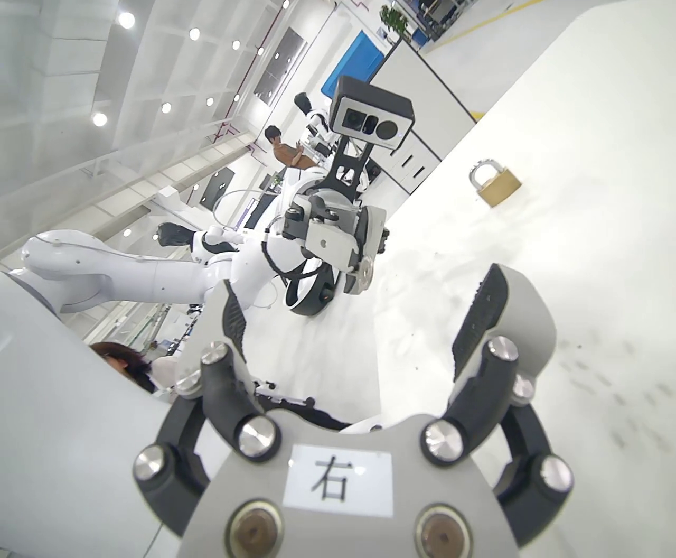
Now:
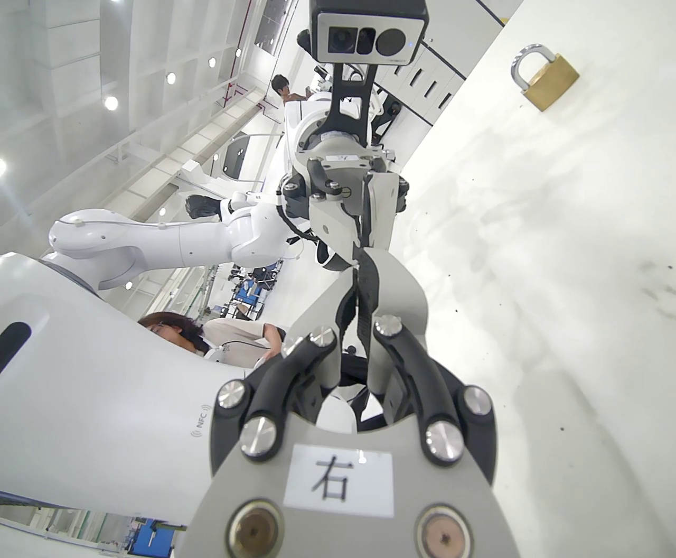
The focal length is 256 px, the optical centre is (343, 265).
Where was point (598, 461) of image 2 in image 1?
hidden
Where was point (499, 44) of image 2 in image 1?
[463, 144]
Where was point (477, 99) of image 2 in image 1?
[443, 185]
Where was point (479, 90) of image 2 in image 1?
[445, 178]
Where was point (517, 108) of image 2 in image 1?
[473, 201]
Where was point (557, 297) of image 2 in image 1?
hidden
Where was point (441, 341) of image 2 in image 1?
[403, 396]
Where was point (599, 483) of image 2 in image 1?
hidden
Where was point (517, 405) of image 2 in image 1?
hidden
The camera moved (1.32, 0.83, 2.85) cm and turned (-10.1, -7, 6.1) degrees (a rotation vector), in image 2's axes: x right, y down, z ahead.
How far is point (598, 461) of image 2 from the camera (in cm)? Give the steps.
In image 1: hidden, so can't triangulate
Depth by eye ≈ 12.2 cm
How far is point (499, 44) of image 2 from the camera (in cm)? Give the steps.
In image 1: (463, 144)
Lens distortion: too large to triangulate
Depth by eye ≈ 37.5 cm
